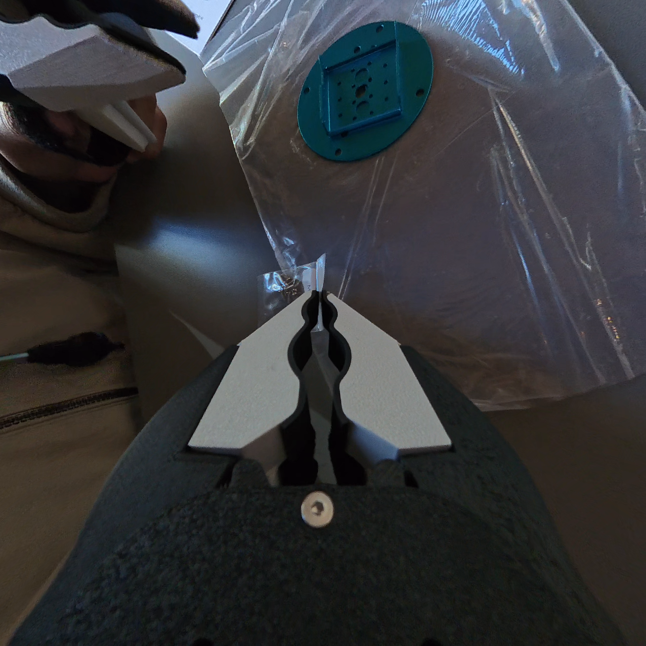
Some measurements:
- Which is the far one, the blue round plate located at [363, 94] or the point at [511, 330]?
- the blue round plate located at [363, 94]
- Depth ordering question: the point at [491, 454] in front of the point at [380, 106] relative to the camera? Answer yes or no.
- yes
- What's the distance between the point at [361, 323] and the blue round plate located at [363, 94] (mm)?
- roughly 141 mm
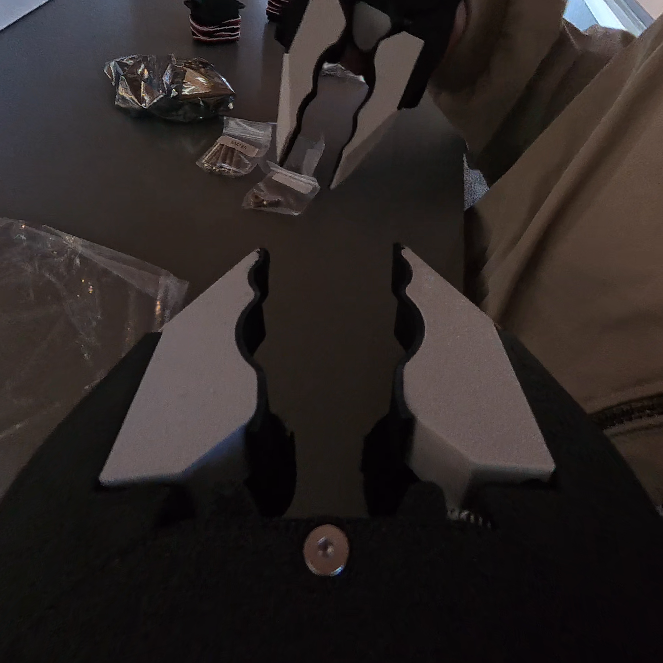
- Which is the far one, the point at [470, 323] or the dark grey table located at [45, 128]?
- the dark grey table located at [45, 128]
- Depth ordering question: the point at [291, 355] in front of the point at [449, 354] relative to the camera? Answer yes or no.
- no
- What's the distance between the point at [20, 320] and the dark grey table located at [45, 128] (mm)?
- roughly 154 mm
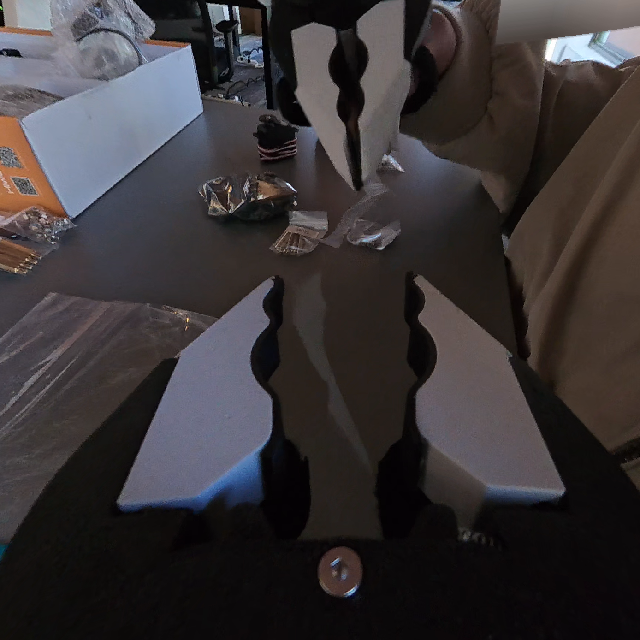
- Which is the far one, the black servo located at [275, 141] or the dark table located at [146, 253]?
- the black servo
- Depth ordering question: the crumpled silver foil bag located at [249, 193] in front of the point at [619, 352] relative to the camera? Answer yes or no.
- no
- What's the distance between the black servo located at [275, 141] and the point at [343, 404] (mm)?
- roughly 349 mm
